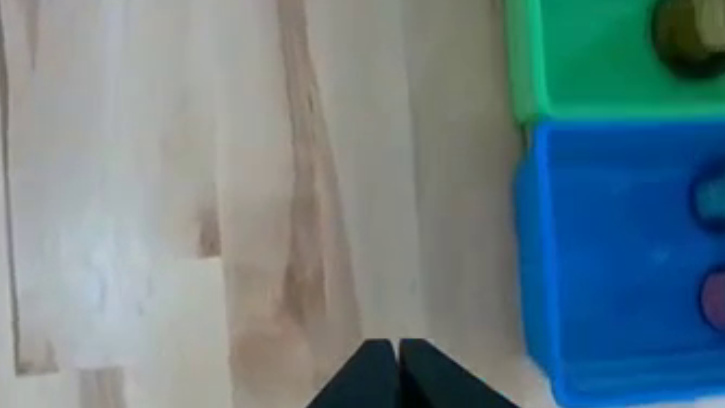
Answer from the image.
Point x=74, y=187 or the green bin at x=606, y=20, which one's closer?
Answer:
point x=74, y=187
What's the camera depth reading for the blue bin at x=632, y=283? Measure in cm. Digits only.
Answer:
33.4
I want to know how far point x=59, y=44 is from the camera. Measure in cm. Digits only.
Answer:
30.1
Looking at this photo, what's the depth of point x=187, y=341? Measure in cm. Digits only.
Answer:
29.5
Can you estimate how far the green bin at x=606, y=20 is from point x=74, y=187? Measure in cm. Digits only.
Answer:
25.5
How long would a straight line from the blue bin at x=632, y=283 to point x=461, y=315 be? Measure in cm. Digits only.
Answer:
8.5
